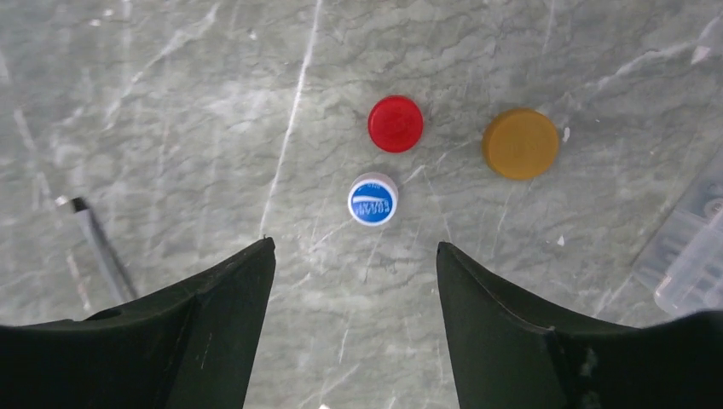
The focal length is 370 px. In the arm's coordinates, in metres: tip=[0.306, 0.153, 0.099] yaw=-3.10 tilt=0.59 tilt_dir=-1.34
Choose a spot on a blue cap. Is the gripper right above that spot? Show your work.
Blue cap: pixel (373, 200)
Where the gripper would land: (373, 199)
Gap right in the picture ~ 0.000 m
Gap up in the picture ~ -0.001 m
Picture right, in the arm's axes = (cos(yaw), sin(yaw)) = (cos(-3.10), sin(-3.10)) = (-0.999, -0.042)
Picture up, in the arm's axes = (-sin(yaw), cos(yaw)) = (0.042, -0.999)
Move = gap right * picture right + gap up * picture up = 0.000 * (-0.999, -0.042) + (-0.001) * (0.042, -0.999) = (0.000, 0.001) m
New position = tip + move = (0.306, 0.153) + (0.000, 0.001) = (0.306, 0.154) m
Length of the move = sqrt(0.000**2 + 0.001**2) = 0.001 m
Lined up (within 0.02 m)? 0.001 < 0.02, so yes
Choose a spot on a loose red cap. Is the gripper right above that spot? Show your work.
Loose red cap: pixel (396, 123)
Where the gripper would land: (373, 199)
Gap right in the picture ~ 0.012 m
Gap up in the picture ~ 0.044 m
Picture right, in the arm's axes = (cos(yaw), sin(yaw)) = (cos(-3.10), sin(-3.10)) = (-0.999, -0.042)
Picture up, in the arm's axes = (-sin(yaw), cos(yaw)) = (0.042, -0.999)
Move = gap right * picture right + gap up * picture up = 0.012 * (-0.999, -0.042) + 0.044 * (0.042, -0.999) = (-0.010, -0.044) m
New position = tip + move = (0.306, 0.153) + (-0.010, -0.044) = (0.296, 0.109) m
Length of the move = sqrt((-0.010)**2 + (-0.044)**2) = 0.045 m
Lined up (within 0.02 m)? 0.045 >= 0.02, so no
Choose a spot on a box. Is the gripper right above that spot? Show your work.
Box: pixel (691, 256)
Where the gripper would land: (373, 199)
Gap right in the picture ~ 0.171 m
Gap up in the picture ~ -0.022 m
Picture right, in the arm's axes = (cos(yaw), sin(yaw)) = (cos(-3.10), sin(-3.10)) = (-0.999, -0.042)
Picture up, in the arm's axes = (-sin(yaw), cos(yaw)) = (0.042, -0.999)
Move = gap right * picture right + gap up * picture up = 0.171 * (-0.999, -0.042) + (-0.022) * (0.042, -0.999) = (-0.172, 0.015) m
New position = tip + move = (0.306, 0.153) + (-0.172, 0.015) = (0.134, 0.168) m
Length of the move = sqrt((-0.172)**2 + 0.015**2) = 0.173 m
Lined up (within 0.02 m)? 0.173 >= 0.02, so no
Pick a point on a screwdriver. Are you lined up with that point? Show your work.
Screwdriver: pixel (98, 243)
Where the gripper would land: (373, 199)
Gap right in the picture ~ -0.195 m
Gap up in the picture ~ -0.041 m
Picture right, in the arm's axes = (cos(yaw), sin(yaw)) = (cos(-3.10), sin(-3.10)) = (-0.999, -0.042)
Picture up, in the arm's axes = (-sin(yaw), cos(yaw)) = (0.042, -0.999)
Move = gap right * picture right + gap up * picture up = -0.195 * (-0.999, -0.042) + (-0.041) * (0.042, -0.999) = (0.193, 0.049) m
New position = tip + move = (0.306, 0.153) + (0.193, 0.049) = (0.499, 0.202) m
Length of the move = sqrt(0.193**2 + 0.049**2) = 0.199 m
Lined up (within 0.02 m)? 0.199 >= 0.02, so no
